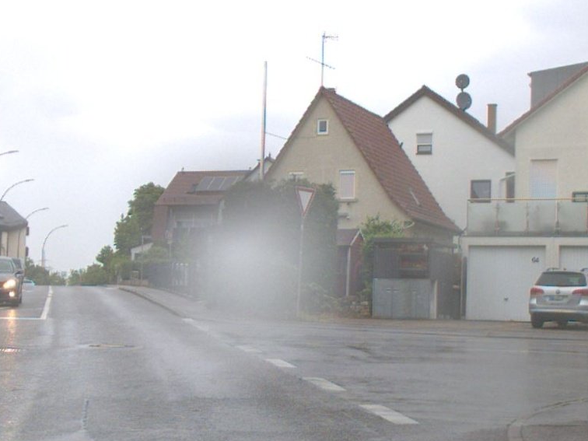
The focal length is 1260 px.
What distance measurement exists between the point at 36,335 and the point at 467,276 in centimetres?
1857

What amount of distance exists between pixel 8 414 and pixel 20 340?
10543mm

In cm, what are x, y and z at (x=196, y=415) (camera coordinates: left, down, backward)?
(96, 184, -1233)

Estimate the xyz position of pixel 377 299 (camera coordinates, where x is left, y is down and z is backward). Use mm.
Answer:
(-2412, 2201, -36551)

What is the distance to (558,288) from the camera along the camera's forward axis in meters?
32.2

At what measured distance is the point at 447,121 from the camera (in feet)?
238

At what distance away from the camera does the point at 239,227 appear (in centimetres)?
3772

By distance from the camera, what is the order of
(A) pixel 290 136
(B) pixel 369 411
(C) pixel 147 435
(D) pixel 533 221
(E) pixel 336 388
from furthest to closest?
(A) pixel 290 136
(D) pixel 533 221
(E) pixel 336 388
(B) pixel 369 411
(C) pixel 147 435

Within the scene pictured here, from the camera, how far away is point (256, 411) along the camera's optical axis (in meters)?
12.8

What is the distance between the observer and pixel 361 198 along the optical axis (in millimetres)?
61498

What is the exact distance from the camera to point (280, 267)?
31874 millimetres

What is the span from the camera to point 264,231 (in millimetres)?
37243

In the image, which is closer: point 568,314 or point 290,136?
point 568,314

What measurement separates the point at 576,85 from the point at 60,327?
23.8 meters

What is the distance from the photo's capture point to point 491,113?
256 feet

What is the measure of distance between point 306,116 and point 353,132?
253 centimetres

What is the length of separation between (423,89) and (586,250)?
118ft

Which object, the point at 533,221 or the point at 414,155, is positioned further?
the point at 414,155

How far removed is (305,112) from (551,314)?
32450 millimetres

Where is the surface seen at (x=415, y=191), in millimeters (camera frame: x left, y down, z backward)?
(-6324, -1439, -65941)

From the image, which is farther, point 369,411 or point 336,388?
point 336,388

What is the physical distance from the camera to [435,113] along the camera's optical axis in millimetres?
73041

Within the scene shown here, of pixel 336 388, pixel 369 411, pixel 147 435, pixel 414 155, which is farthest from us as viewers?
pixel 414 155
